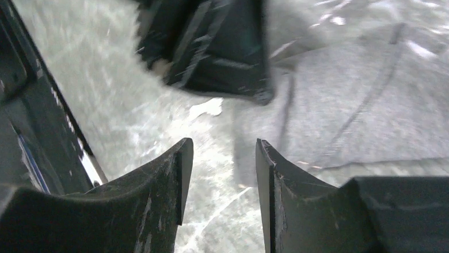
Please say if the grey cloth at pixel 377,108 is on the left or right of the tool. right
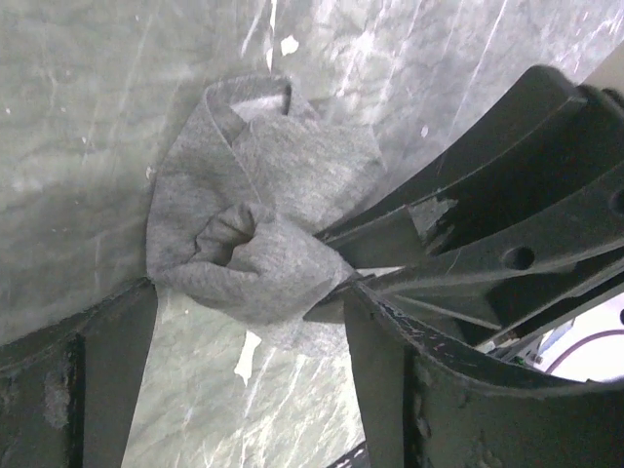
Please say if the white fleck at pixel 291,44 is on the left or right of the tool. right
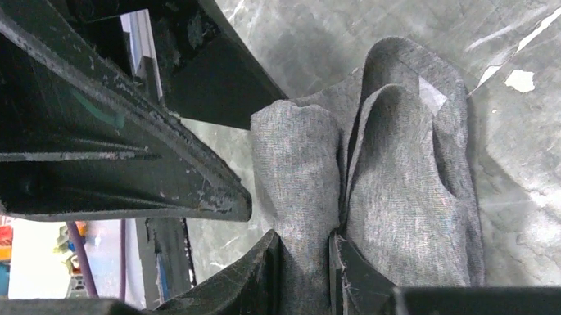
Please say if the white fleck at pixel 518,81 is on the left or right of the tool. right
